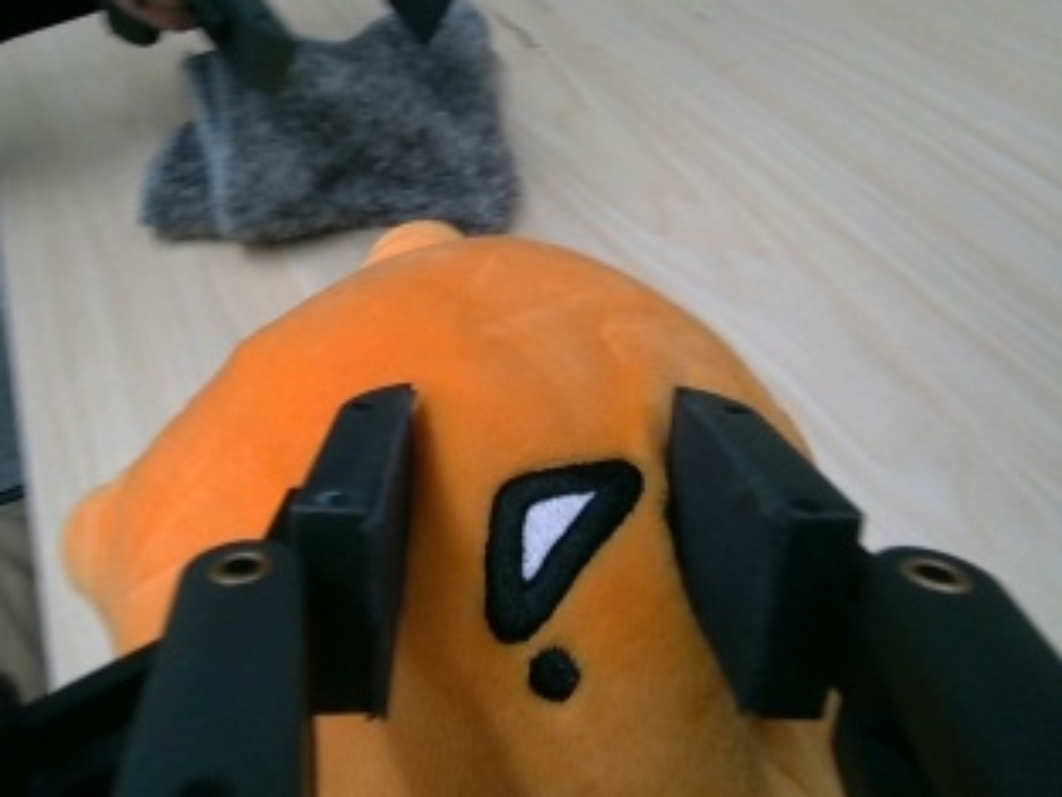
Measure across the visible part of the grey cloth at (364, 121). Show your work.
Actual span ≈ 13.4 cm
Endpoints: (180, 130), (495, 115)
Apparent span = √((495 − 180)² + (130 − 115)²) = 315 px
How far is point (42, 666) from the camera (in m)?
0.285
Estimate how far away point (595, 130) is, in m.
0.318
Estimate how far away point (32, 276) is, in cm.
30.1
